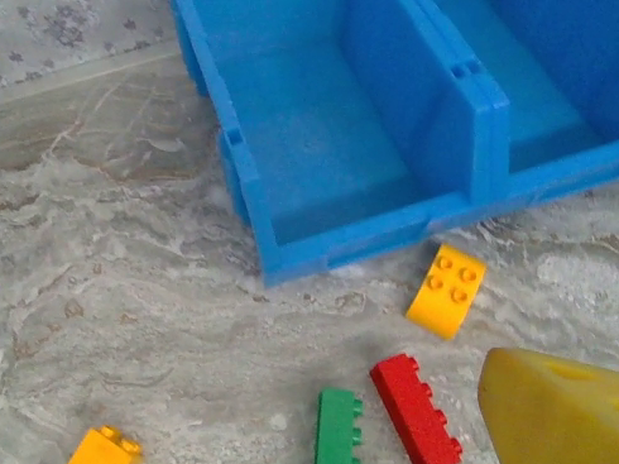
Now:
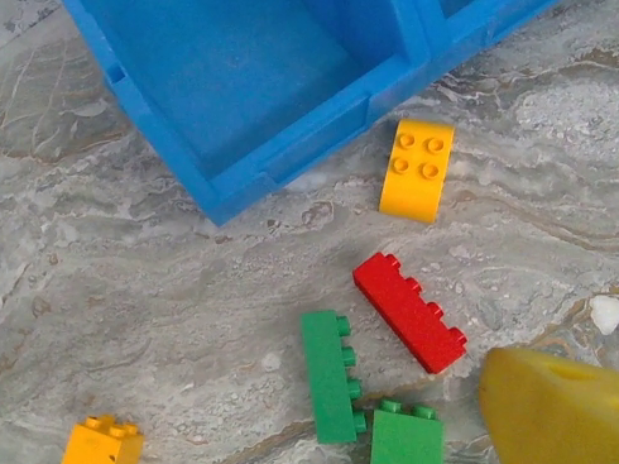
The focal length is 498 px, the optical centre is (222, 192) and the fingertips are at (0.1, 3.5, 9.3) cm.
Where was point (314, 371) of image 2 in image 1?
[324, 440]
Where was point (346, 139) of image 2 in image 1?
[395, 246]
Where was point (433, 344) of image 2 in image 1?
[435, 446]
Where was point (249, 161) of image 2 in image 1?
[317, 241]
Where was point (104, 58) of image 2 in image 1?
[227, 120]
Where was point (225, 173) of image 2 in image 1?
[292, 245]
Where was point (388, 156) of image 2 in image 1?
[424, 271]
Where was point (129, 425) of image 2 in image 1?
[134, 443]
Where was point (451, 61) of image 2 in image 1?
[500, 210]
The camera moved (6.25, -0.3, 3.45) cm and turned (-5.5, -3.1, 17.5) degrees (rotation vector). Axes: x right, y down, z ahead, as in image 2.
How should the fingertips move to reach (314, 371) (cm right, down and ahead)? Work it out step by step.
Match in image 1: (324, 440)
Lens distortion: small
With the camera's turn undone = (324, 440) rotated by (5.5, 3.1, -17.5) degrees = (409, 343)
Shift in x = 409 - 314 = 95 px
Pixels from centre = 409 - 222 = 187 px
Depth = (focal length * move right - pixels from centre * move ahead) / shift = (498 * 6.25 - 187 * 3.45) / 95 = (3112.5 - 645.15) / 95 = 2467.35 / 95 = 26.0 cm
Right of the camera = (x - centre x) * depth / focal length = (314 - 222) * 26.0 / 498 = 4.8 cm
Down from the camera = (y - centre y) * depth / focal length = (371 - 192) * 26.0 / 498 = 9.3 cm
From the fingertips = (right, down, depth) - fingertips = (4.8, 9.3, 26.0) - (0.1, 3.5, 9.3) = (4.7, 5.8, 16.7) cm
If I closed now, would that point be between the fingertips? no
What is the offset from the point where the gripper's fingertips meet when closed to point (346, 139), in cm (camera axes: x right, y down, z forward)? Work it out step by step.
Match in image 1: (395, 246)
Lens distortion: small
With the camera's turn undone = (395, 246) rotated by (5.5, 3.1, -17.5) degrees = (426, 140)
Shift in x = 426 - 346 = 80 px
Pixels from centre = 426 - 222 = 204 px
Depth = (focal length * move right - pixels from centre * move ahead) / shift = (498 * 6.25 - 204 * 3.45) / 80 = (3112.5 - 703.8) / 80 = 2408.7 / 80 = 30.1 cm
Right of the camera = (x - centre x) * depth / focal length = (346 - 222) * 30.1 / 498 = 7.5 cm
Down from the camera = (y - centre y) * depth / focal length = (139 - 192) * 30.1 / 498 = -3.2 cm
From the fingertips = (right, down, depth) - fingertips = (7.5, -3.2, 30.1) - (0.1, 3.5, 9.3) = (7.4, -6.7, 20.8) cm
If I closed now, would that point be between the fingertips? no
